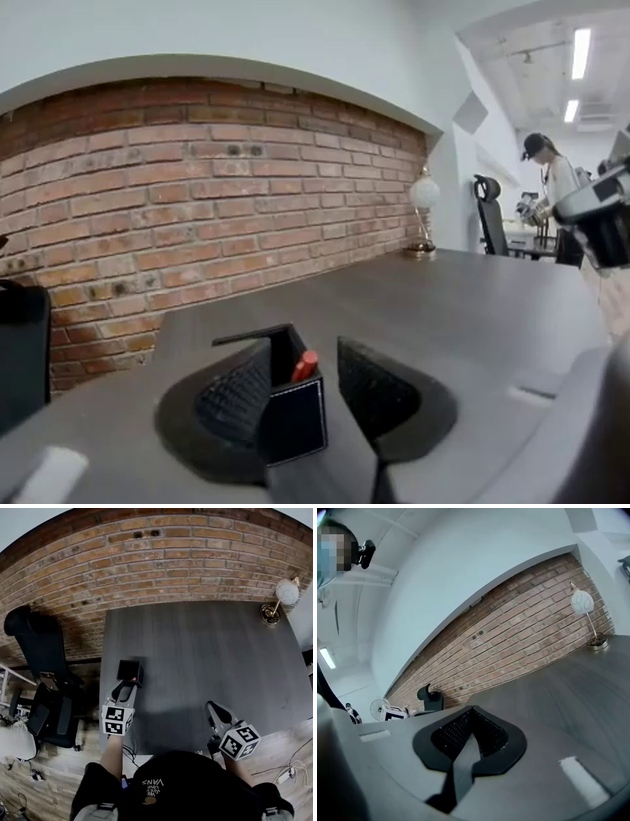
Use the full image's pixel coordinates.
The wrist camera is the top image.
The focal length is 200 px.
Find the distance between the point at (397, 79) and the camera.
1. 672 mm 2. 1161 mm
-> 1.
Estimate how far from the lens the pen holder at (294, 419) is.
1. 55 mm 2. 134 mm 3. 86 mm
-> 2.
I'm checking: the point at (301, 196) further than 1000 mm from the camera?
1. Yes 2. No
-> 2.
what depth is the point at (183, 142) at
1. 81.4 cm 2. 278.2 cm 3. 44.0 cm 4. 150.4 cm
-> 3.
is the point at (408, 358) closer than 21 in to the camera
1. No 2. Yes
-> 2.
